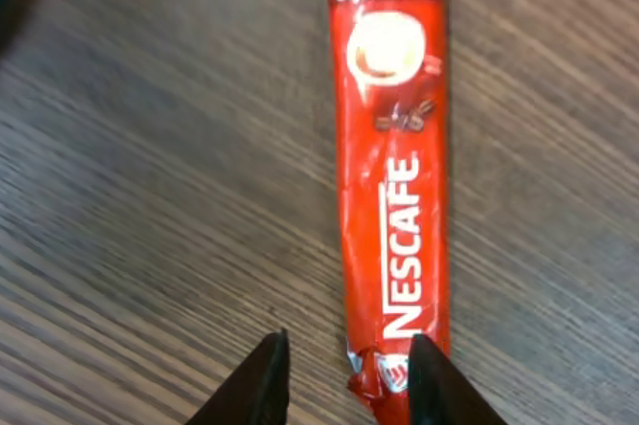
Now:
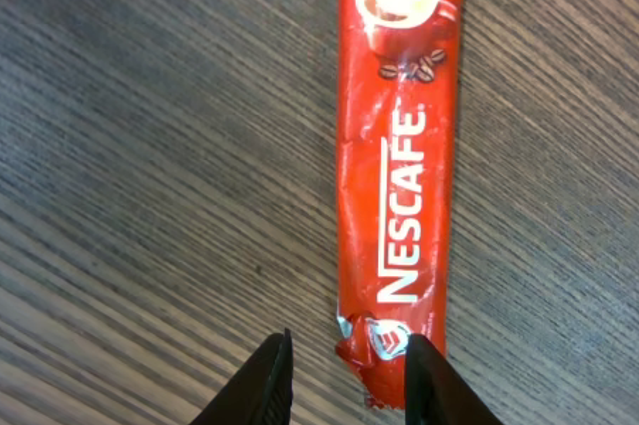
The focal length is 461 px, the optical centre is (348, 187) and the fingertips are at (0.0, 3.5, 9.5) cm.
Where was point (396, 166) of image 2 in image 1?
[393, 209]
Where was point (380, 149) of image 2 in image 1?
[378, 194]
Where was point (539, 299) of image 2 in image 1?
[541, 327]
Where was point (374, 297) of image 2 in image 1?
[380, 333]
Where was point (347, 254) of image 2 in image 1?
[353, 292]
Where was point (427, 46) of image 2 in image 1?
[415, 98]
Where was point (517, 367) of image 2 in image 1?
[525, 394]
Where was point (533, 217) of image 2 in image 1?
[529, 248]
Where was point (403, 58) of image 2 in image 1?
[394, 111]
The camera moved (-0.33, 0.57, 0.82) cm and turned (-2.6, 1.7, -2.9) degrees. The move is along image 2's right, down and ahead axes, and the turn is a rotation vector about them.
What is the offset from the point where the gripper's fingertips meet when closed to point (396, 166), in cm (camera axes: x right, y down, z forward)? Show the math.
Match in image 1: (393, 209)
Lens distortion: small
Corrected for the turn = (393, 209) rotated by (2.6, -1.7, 2.9) degrees = (379, 190)
Disparity in y = 190 - 166 = 24 px
Pixels from centre = 190 - 187 = 3 px
Depth = (focal length * move down - pixels from centre * move ahead) / disparity = (461 * 0.57 - 3 * 0.82) / 24 = (262.77 - 2.46) / 24 = 260.31 / 24 = 10.8 cm
Right of the camera = (x - centre x) * depth / focal length = (396 - 348) * 10.8 / 461 = 1.1 cm
Down from the camera = (y - centre y) * depth / focal length = (166 - 187) * 10.8 / 461 = -0.5 cm
Offset = (right, down, depth) - fingertips = (1.1, -0.5, 10.8) - (0.0, 3.5, 9.5) = (1.1, -4.0, 1.3) cm
Would closing now pinch that exact spot? no
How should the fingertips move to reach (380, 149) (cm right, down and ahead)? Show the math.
Match in image 1: (378, 194)
Lens distortion: small
Corrected for the turn = (378, 194) rotated by (2.6, -1.7, 2.9) degrees = (364, 174)
Disparity in y = 174 - 149 = 25 px
Pixels from centre = 174 - 187 = -13 px
Depth = (focal length * move down - pixels from centre * move ahead) / disparity = (461 * 0.57 - (-13) * 0.82) / 25 = (262.77 - (-10.66)) / 25 = 273.43 / 25 = 10.9 cm
Right of the camera = (x - centre x) * depth / focal length = (380 - 348) * 10.9 / 461 = 0.8 cm
Down from the camera = (y - centre y) * depth / focal length = (149 - 187) * 10.9 / 461 = -0.9 cm
Offset = (right, down, depth) - fingertips = (0.8, -0.9, 10.9) - (0.0, 3.5, 9.5) = (0.8, -4.4, 1.4) cm
Would closing now pinch that exact spot? no
